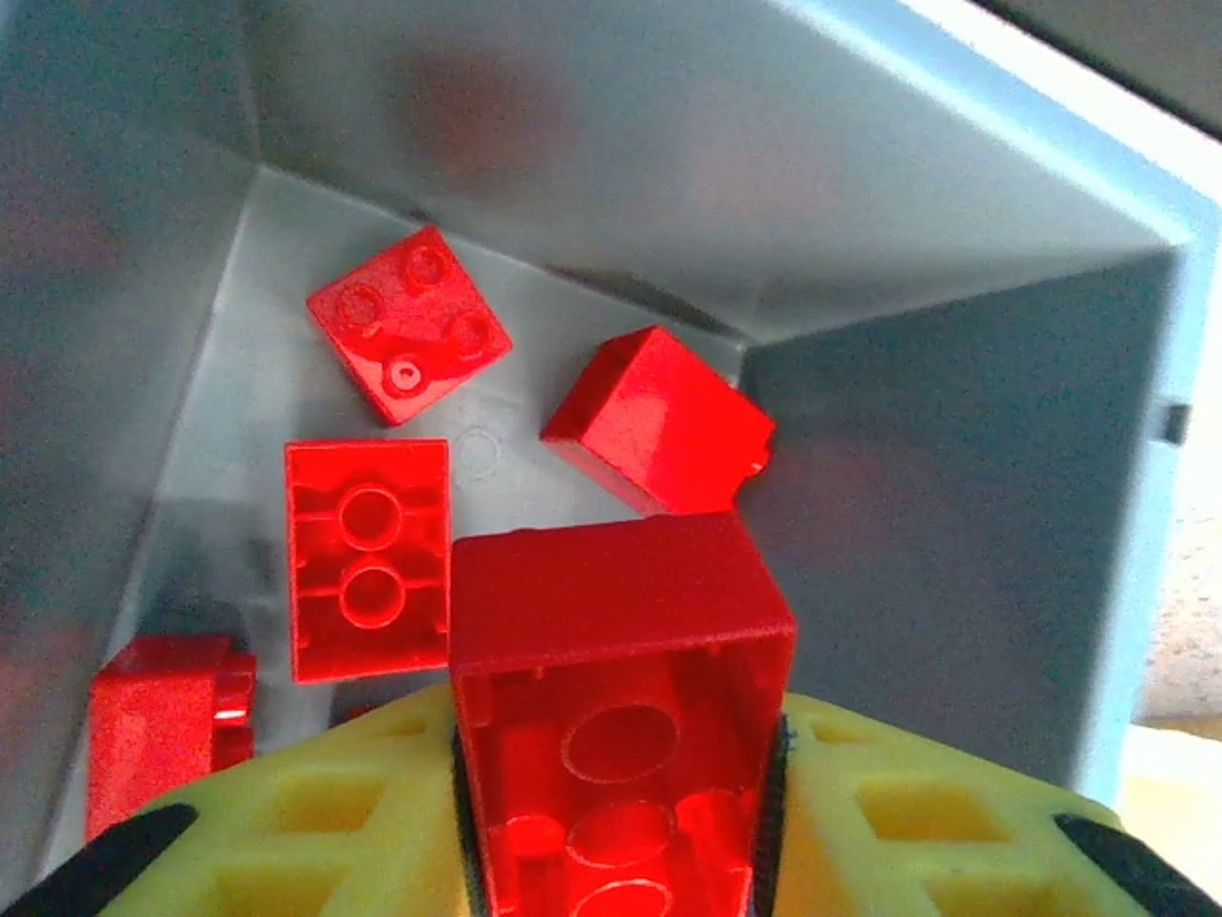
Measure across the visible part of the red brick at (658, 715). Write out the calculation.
Actual size: about 3.3 cm
Edge pixels: (457, 715), (779, 715)
Apparent size = 779 - 457 = 322 px
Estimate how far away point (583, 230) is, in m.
0.153
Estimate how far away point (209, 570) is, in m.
0.159
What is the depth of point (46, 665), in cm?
11.4
